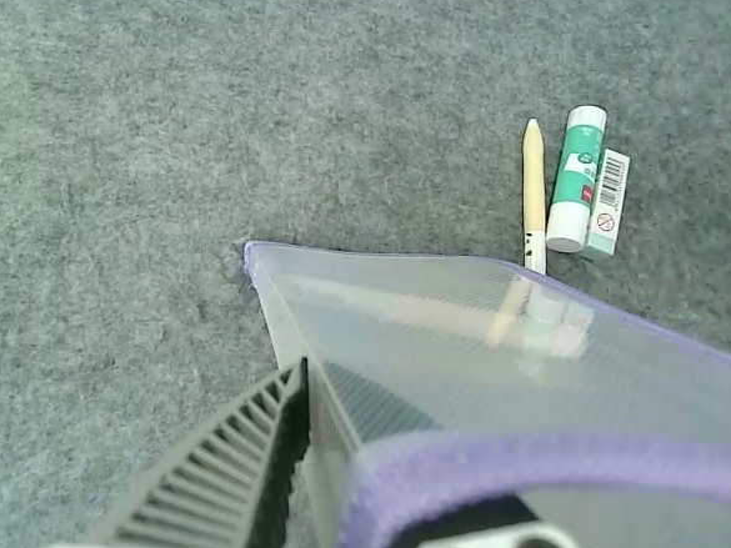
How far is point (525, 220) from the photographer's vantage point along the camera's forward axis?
308 mm

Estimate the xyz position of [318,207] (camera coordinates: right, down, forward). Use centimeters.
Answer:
(-2.4, -3.3, 28.5)

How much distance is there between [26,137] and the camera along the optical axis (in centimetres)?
26.2

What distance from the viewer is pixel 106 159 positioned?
268 millimetres

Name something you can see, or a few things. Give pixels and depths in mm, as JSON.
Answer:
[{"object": "grey felt table", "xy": [109, 134], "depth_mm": 271}]

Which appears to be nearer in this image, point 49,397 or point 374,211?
point 49,397

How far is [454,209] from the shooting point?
0.990 feet

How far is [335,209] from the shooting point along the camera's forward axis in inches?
11.31

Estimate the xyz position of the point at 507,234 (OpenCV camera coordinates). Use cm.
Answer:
(7.6, -2.1, 30.5)

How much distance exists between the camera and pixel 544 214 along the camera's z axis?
12.26 inches

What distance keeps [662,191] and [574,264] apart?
0.250 ft

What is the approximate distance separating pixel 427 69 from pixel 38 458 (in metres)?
0.270

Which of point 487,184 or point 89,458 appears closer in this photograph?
point 89,458

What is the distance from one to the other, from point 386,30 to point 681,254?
20.9cm

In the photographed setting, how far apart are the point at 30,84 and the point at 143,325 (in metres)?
0.128

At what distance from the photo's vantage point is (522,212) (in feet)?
1.017

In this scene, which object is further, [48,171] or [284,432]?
[48,171]

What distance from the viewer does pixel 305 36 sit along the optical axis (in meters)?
0.306
